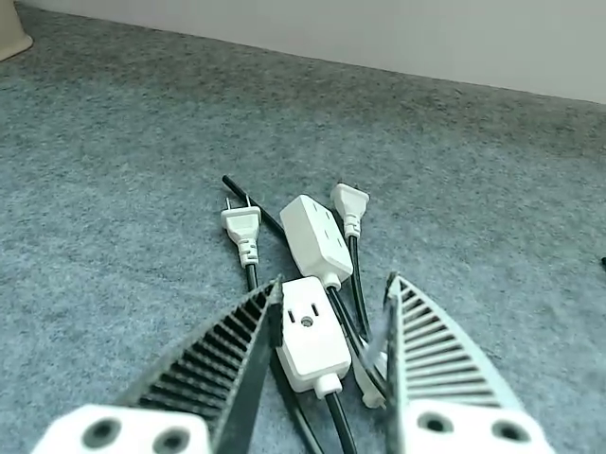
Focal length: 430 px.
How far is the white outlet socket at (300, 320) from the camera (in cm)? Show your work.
Real size ≈ 4.5 cm
Endpoints: (286, 283), (322, 375)
Size in the image = sqrt((322 - 286)^2 + (375 - 283)^2) = 99 px
Depth = focal length * real size / size in the image = 430 * 4.5 / 99 = 19.5 cm
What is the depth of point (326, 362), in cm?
17.3
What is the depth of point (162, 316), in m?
0.207
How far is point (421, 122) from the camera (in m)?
0.351
